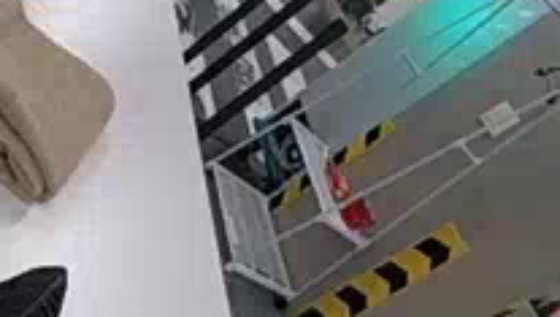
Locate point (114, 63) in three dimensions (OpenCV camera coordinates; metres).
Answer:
(-0.204, -0.118, 0.728)

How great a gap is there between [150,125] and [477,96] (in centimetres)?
199.2

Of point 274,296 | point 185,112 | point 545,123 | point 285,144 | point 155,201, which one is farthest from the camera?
point 285,144

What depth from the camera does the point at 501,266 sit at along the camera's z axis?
2.399m

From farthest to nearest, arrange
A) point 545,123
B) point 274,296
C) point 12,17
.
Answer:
point 274,296
point 545,123
point 12,17

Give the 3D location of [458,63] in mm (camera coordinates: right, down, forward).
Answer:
(791, -421, 2558)

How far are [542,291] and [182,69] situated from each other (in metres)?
2.304

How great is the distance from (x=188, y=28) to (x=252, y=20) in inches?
63.65

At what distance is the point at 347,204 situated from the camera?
2.124 meters

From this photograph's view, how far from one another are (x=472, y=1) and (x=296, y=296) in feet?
5.165

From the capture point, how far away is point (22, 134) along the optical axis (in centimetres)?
45.9

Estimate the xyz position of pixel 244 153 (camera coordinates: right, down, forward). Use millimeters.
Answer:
(-176, -31, 2993)

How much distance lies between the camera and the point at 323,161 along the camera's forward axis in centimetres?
245.9

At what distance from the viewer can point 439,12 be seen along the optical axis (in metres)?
2.797

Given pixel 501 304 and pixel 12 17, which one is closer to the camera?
pixel 12 17

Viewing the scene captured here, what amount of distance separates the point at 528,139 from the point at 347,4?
8.987 meters

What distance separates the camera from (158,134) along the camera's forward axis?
71.2cm

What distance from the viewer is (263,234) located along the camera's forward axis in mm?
2595

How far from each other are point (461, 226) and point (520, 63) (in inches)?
28.76

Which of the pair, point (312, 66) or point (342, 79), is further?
point (312, 66)

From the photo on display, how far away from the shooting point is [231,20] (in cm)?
239.7

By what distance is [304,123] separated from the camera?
296.3 cm

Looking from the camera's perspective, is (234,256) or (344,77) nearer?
(234,256)
